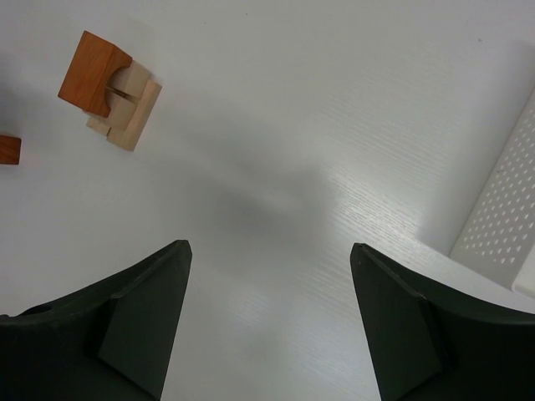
* **end effector tip to the reddish-brown wood block at (10, 144) distance (cm):** 35.6
